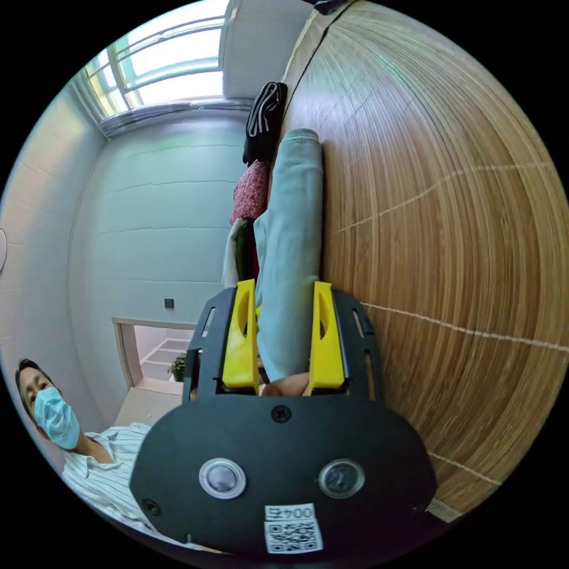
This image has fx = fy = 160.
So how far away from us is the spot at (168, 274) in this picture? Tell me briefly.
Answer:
I'd say 137 cm.
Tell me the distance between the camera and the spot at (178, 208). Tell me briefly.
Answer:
Estimated at 135 cm.
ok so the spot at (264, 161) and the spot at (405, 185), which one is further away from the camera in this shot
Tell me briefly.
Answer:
The spot at (264, 161), by depth.
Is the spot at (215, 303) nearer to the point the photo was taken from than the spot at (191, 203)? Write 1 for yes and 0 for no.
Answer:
1
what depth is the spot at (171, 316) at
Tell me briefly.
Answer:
The spot at (171, 316) sits about 140 cm away.
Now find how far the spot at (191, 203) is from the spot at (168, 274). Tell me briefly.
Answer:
Around 75 cm.
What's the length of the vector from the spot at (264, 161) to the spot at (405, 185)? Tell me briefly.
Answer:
Straight line: 83 cm.
